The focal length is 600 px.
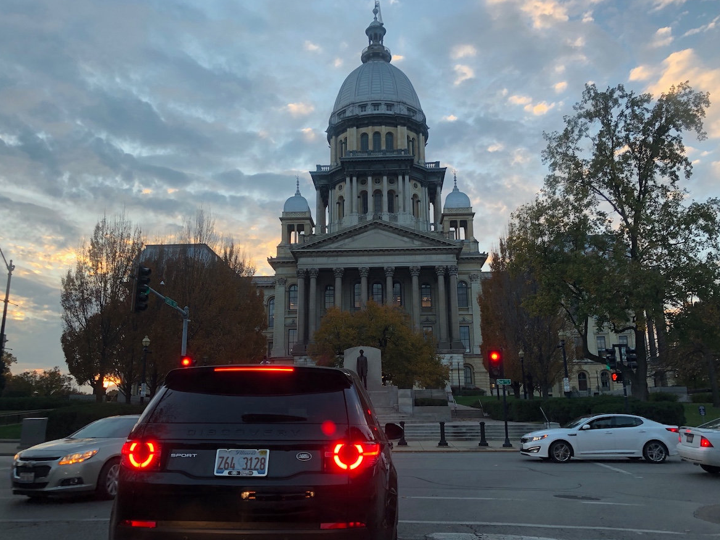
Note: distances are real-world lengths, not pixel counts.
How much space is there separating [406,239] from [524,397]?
30.2m

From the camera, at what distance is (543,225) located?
2859 cm

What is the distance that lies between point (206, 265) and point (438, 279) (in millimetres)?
37637

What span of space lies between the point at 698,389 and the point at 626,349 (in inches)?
1858

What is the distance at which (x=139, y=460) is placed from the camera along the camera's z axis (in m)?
4.19

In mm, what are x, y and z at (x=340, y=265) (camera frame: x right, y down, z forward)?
(-2266, -580, 71381)

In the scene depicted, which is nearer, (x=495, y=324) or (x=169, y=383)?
(x=169, y=383)

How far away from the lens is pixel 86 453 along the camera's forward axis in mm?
10089

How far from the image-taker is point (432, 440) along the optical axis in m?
27.0

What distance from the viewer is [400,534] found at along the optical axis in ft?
24.0

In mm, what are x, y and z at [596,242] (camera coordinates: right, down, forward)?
(10708, -1224, 27156)

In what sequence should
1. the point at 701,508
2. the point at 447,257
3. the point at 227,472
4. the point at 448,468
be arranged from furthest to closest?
1. the point at 447,257
2. the point at 448,468
3. the point at 701,508
4. the point at 227,472

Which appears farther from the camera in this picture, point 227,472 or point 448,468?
point 448,468

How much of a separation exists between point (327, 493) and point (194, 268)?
113 feet

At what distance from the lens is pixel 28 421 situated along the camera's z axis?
67.8 feet

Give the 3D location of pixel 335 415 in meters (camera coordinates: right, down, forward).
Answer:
(-0.18, 1.06, 4.39)

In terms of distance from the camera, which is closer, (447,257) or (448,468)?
(448,468)

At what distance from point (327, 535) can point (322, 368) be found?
1.21 m

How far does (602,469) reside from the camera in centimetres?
1513

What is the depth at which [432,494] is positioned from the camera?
35.3 feet

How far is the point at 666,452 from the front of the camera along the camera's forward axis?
16.7 meters

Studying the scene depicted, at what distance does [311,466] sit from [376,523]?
1.95 feet

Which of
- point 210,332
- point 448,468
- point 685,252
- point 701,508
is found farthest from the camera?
point 210,332
